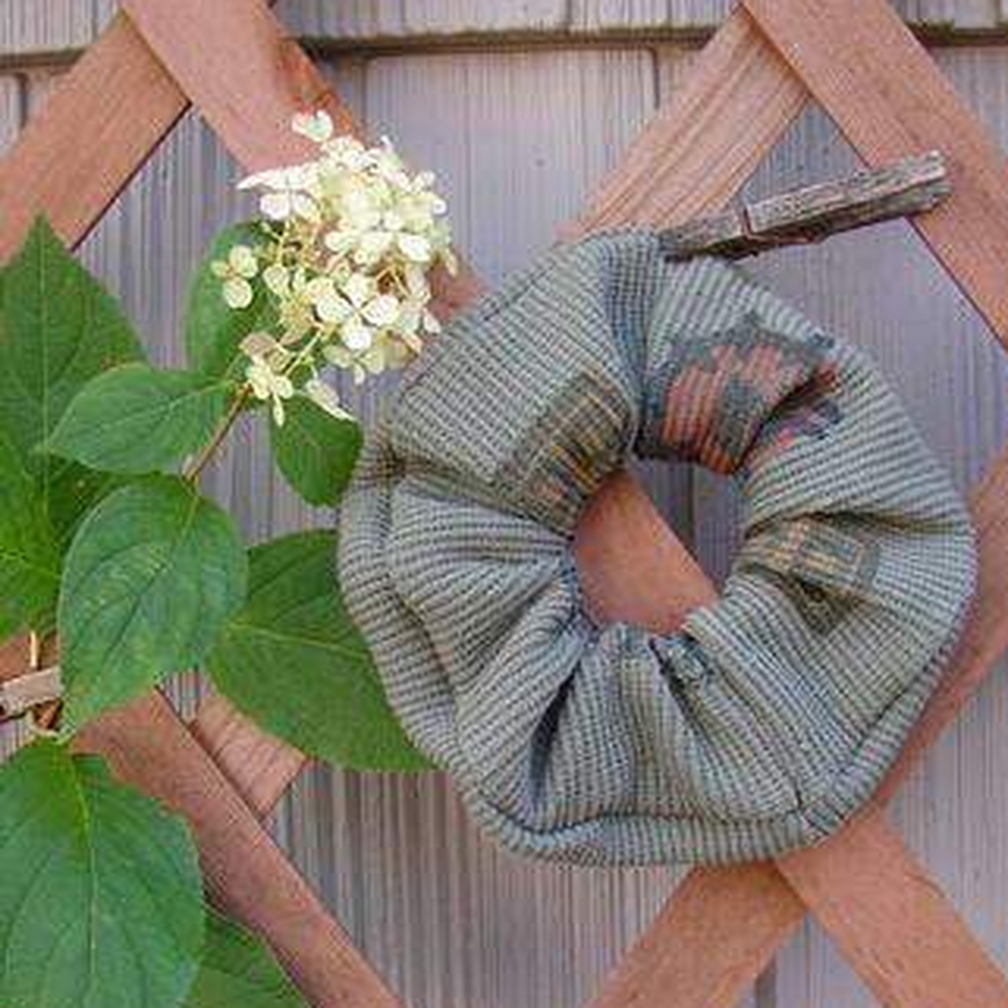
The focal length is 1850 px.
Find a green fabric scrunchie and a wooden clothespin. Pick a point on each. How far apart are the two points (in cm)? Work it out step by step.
Green fabric scrunchie: at (742, 654), depth ≈ 45.7 cm
Wooden clothespin: at (814, 211), depth ≈ 47.3 cm
Gap in the image plane ≈ 11.6 cm
Depth gap = 47.3 − 45.7 = 1.6 cm
Distance = √(gap in the image plane² + depth gap²) = √(11.6² + 1.6²) = 11.7 cm
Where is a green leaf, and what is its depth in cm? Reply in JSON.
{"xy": [146, 591], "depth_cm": 44.0}
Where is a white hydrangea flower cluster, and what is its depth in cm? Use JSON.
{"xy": [337, 265], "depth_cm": 43.4}
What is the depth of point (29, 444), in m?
0.48
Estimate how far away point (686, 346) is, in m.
0.46
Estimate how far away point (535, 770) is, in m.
0.46
